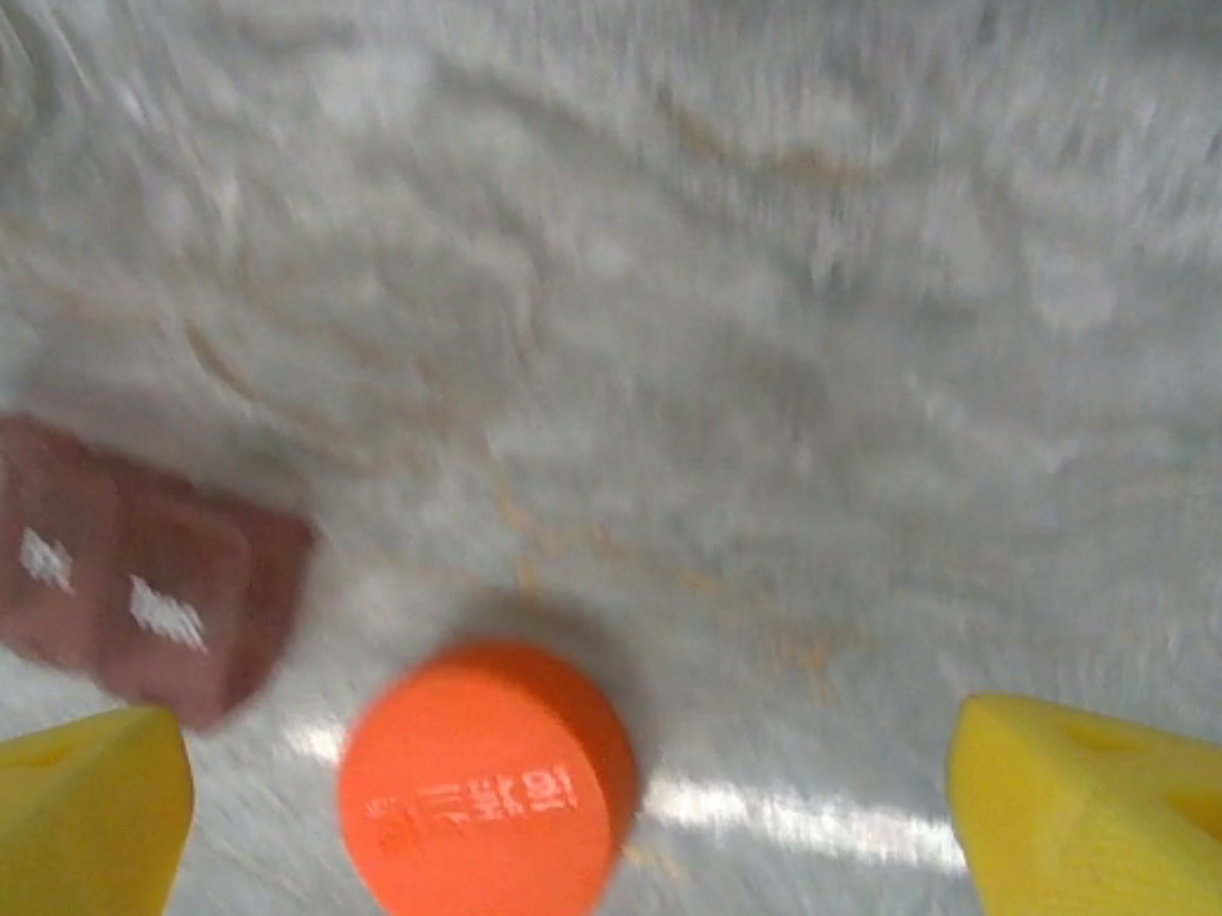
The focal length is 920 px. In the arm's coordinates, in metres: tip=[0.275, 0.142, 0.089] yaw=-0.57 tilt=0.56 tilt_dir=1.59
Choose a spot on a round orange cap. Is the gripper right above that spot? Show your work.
Round orange cap: pixel (486, 794)
Where the gripper would land: (700, 607)
Error right in the picture ≈ -0.032 m
Error up in the picture ≈ -0.029 m
Picture right, in the arm's axes = (cos(yaw), sin(yaw)) = (cos(-0.57), sin(-0.57)) = (0.842, -0.540)
Picture up, in the arm's axes = (-sin(yaw), cos(yaw)) = (0.540, 0.842)
Move = error right × picture right + error up × picture up = -0.032 × (0.842, -0.540) + (-0.029) × (0.540, 0.842) = (-0.043, -0.007) m
Target = tip + move = (0.275, 0.142) + (-0.043, -0.007) = (0.232, 0.135) m
Length of the move = √((-0.043)² + (-0.007)²) = 0.044 m
Lined up (within 0.02 m)? 0.044 ≥ 0.02, so no
